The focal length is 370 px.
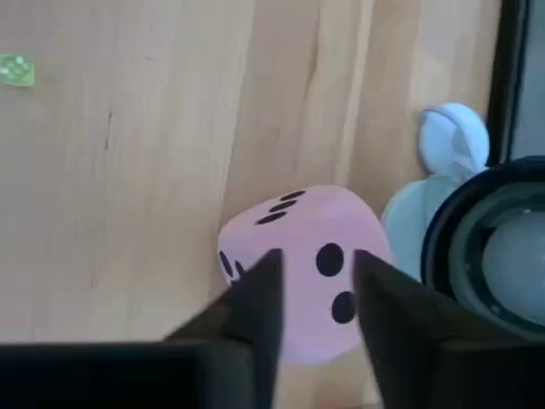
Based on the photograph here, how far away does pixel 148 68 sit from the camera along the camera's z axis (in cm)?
22.6

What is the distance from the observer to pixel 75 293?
0.214m

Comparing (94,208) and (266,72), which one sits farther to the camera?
(266,72)

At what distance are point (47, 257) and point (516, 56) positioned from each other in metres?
0.421

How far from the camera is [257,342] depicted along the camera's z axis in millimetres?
61

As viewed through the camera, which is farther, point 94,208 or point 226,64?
point 226,64

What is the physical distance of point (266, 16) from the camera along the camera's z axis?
0.255 metres

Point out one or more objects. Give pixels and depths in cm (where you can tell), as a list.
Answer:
- tiny green die (16,69): 20.0 cm
- pink die (307,273)

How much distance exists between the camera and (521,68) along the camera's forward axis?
34.6 centimetres

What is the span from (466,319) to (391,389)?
0.085 feet

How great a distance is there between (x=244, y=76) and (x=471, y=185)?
6.23 inches

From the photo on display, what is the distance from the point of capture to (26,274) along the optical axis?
20.4cm

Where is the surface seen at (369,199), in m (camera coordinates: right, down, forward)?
(0.078, -0.004, 0.293)

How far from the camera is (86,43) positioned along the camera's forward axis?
21.3 centimetres

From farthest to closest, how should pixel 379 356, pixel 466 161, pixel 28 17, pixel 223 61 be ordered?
pixel 466 161, pixel 223 61, pixel 28 17, pixel 379 356

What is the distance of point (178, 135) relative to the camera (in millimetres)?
234

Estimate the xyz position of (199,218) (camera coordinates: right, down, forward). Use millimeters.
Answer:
(-47, 9, 240)

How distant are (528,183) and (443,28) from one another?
0.690 feet
